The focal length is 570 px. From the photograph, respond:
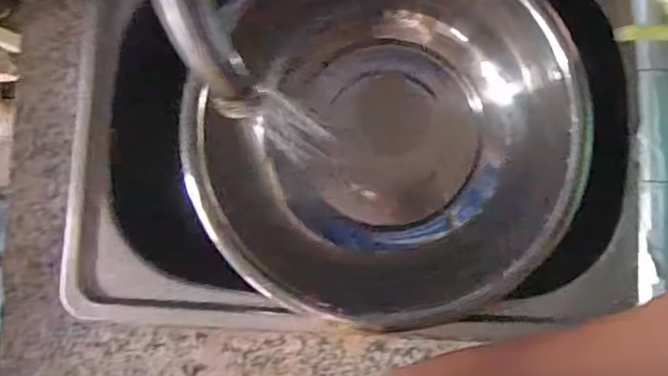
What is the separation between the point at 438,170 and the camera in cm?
64.3

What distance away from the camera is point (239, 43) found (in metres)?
0.547

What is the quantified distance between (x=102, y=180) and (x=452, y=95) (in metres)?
0.363

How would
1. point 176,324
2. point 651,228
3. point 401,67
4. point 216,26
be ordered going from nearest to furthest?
point 216,26, point 651,228, point 176,324, point 401,67

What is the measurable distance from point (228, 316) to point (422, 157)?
27.0cm

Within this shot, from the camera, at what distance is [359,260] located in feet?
1.695

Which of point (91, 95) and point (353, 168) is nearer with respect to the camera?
point (91, 95)

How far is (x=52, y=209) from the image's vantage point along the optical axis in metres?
0.545

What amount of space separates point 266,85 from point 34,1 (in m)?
0.231

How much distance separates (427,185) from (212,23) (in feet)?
1.462

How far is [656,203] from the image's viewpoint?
483 mm

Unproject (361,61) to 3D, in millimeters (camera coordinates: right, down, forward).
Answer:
(31, -138, 603)

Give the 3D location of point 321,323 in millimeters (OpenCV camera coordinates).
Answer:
(-10, 117, 514)

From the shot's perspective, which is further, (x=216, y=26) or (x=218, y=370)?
(x=218, y=370)

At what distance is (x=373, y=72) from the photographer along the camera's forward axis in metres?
0.610

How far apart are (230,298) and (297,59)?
245mm

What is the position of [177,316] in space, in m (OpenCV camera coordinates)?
(-0.139, 0.113, 0.534)

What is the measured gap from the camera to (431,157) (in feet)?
2.102

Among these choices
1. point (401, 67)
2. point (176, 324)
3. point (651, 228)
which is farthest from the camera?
point (401, 67)

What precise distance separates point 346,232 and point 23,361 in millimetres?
309

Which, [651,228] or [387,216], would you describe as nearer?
[651,228]

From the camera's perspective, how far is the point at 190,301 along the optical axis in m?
0.530

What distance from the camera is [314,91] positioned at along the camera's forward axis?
0.605 metres
